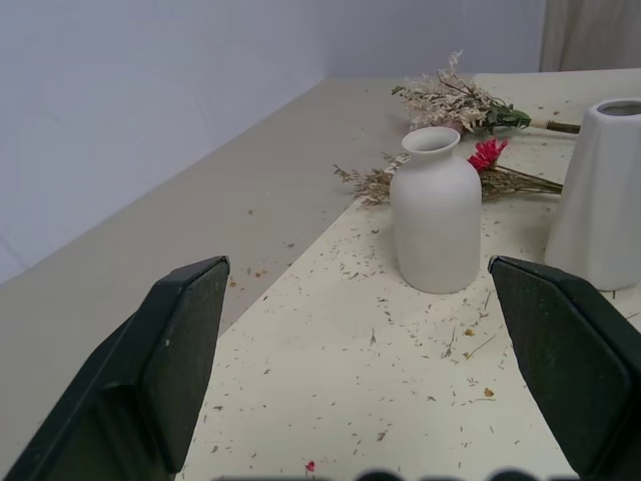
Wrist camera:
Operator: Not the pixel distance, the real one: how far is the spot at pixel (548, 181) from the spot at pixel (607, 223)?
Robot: roughly 0.141 metres
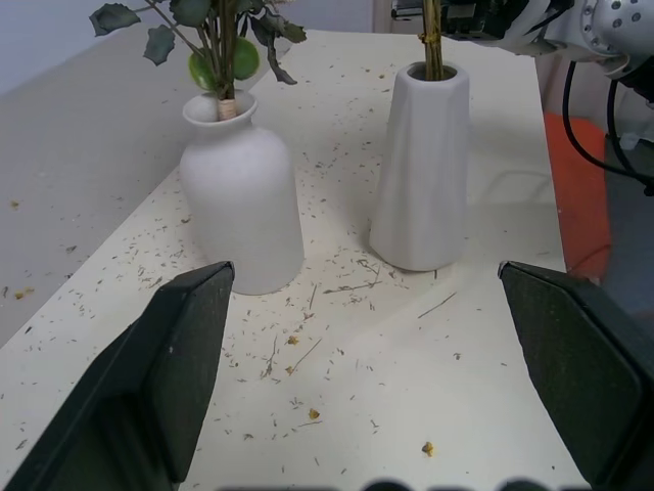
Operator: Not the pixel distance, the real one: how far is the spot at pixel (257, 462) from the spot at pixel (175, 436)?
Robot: roughly 0.175 metres
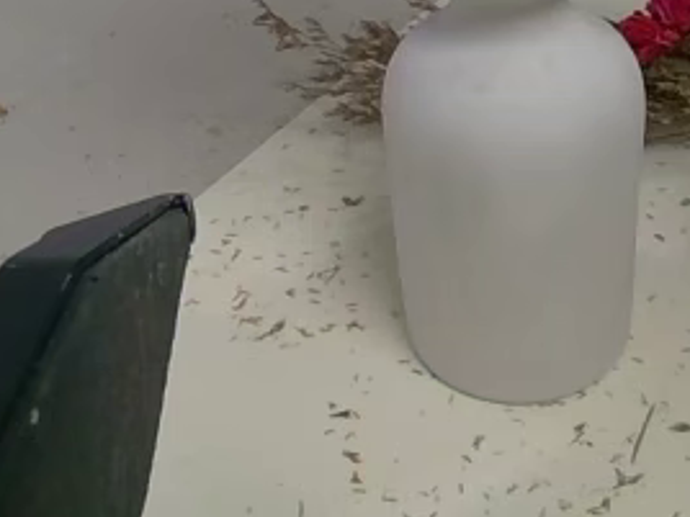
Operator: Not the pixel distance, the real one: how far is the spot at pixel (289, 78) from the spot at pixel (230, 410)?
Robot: roughly 0.200 metres
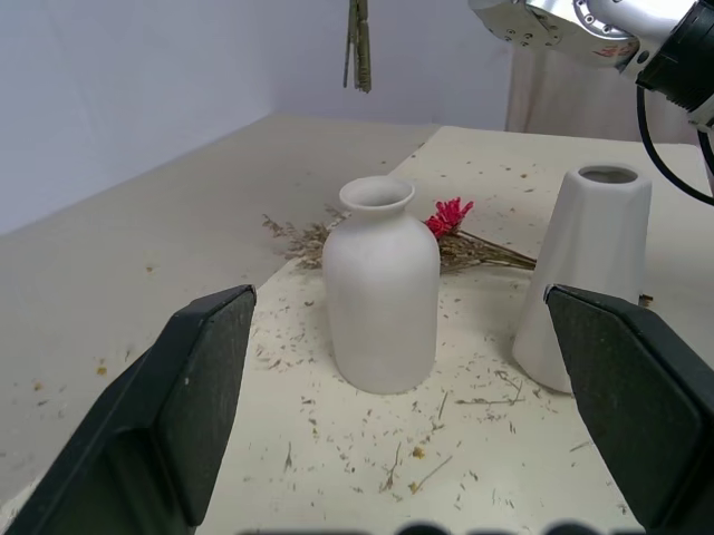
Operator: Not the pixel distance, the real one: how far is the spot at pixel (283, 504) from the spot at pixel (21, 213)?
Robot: roughly 0.550 metres
